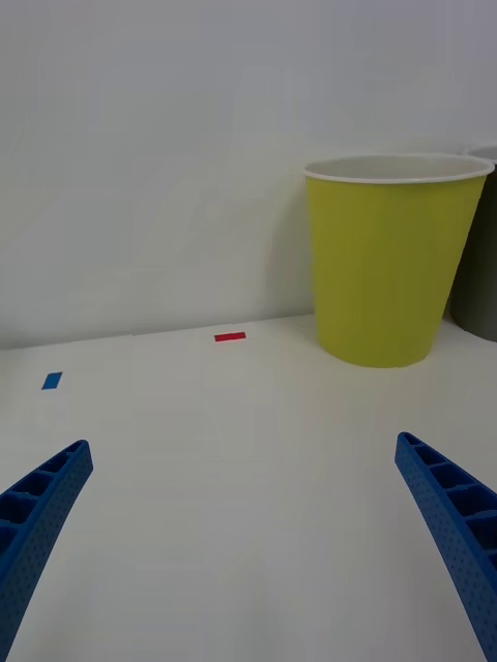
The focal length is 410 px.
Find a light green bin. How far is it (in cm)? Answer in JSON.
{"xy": [387, 269], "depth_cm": 43.3}
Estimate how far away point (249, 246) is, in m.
0.583
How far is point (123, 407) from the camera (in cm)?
47.3
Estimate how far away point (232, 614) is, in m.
0.269
